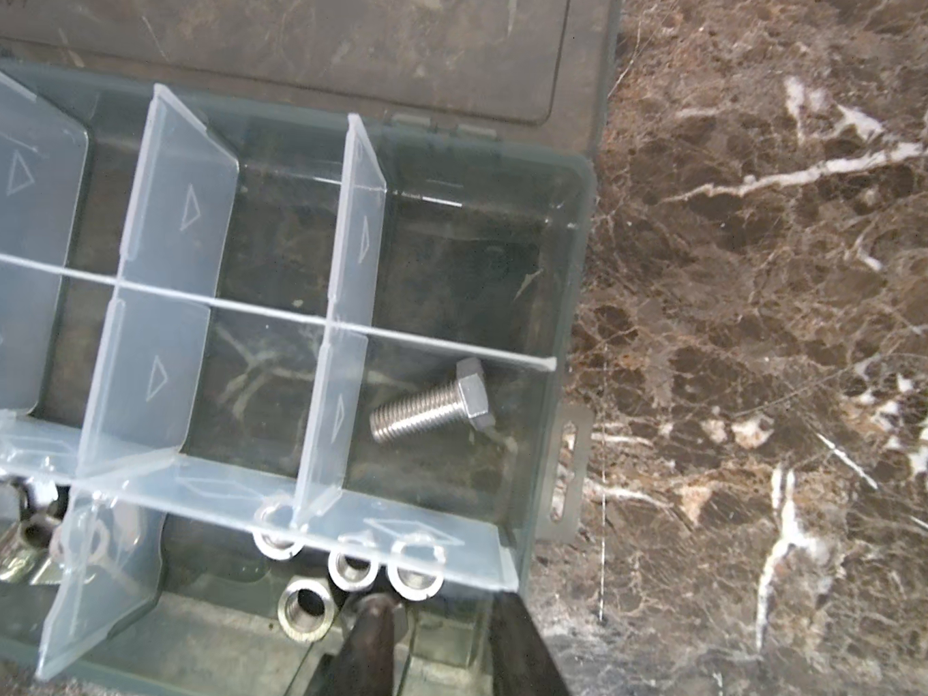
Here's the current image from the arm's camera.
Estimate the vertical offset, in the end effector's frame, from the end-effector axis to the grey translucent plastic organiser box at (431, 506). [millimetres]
down by 55 mm
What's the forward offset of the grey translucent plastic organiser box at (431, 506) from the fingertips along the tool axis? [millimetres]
approximately 89 mm
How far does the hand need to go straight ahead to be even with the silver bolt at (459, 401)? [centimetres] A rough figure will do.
approximately 9 cm
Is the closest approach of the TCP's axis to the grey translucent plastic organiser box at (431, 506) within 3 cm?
no
